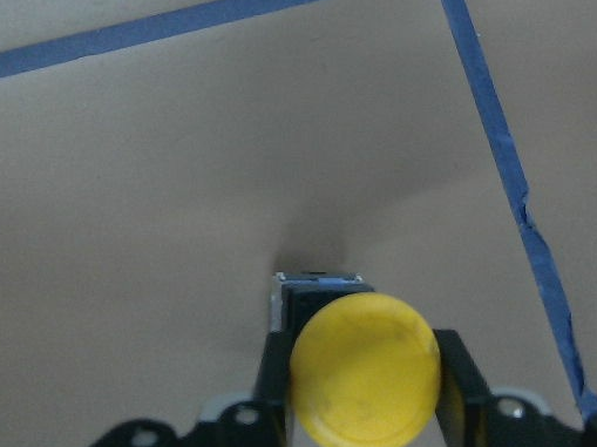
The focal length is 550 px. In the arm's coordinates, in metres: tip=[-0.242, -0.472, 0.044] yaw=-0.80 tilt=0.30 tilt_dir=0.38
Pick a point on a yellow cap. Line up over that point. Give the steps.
Yellow cap: pixel (363, 385)
Spot straight below the gripper: (361, 365)
Error right in the picture ≈ -0.004 m
Error up in the picture ≈ 0.000 m
Picture right, in the arm's axes = (cos(yaw), sin(yaw)) = (cos(-0.80), sin(-0.80)) = (0.697, -0.717)
Picture up, in the arm's axes = (-sin(yaw), cos(yaw)) = (0.717, 0.697)
Move = error right * picture right + error up * picture up = -0.004 * (0.697, -0.717) + 0.000 * (0.717, 0.697) = (-0.003, 0.003) m
Goal = tip + move = (-0.242, -0.472) + (-0.003, 0.003) = (-0.245, -0.469) m
Length of the move = sqrt((-0.003)^2 + 0.003^2) = 0.004 m
Already lined up (within 0.02 m)? 0.004 < 0.02, so yes
